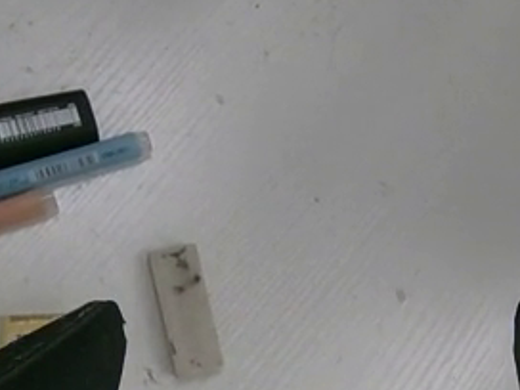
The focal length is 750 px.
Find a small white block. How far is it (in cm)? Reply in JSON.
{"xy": [176, 274], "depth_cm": 31.6}
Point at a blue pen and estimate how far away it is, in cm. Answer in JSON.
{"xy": [127, 150], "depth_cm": 31.9}
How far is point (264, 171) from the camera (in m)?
0.346
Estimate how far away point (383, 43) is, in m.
0.374
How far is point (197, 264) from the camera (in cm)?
31.9
